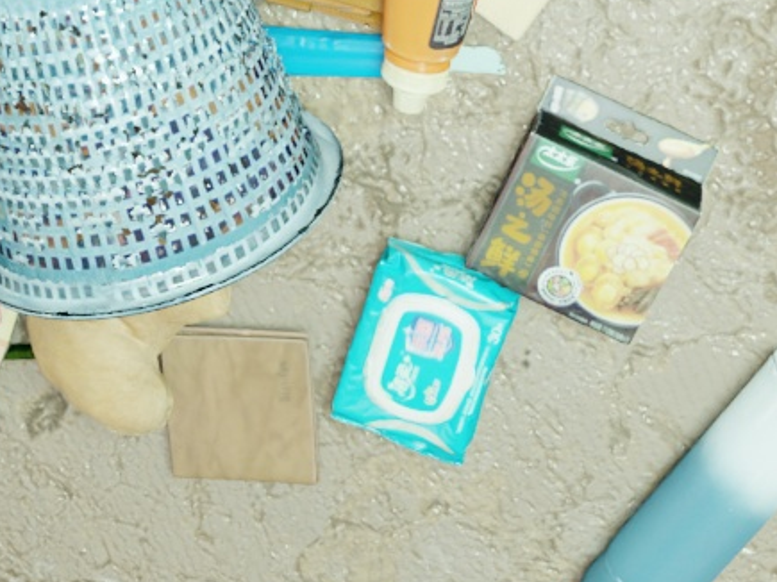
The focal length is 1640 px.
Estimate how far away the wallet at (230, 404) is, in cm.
108.6
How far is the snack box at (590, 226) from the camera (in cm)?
100.2
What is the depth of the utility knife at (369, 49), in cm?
102.0
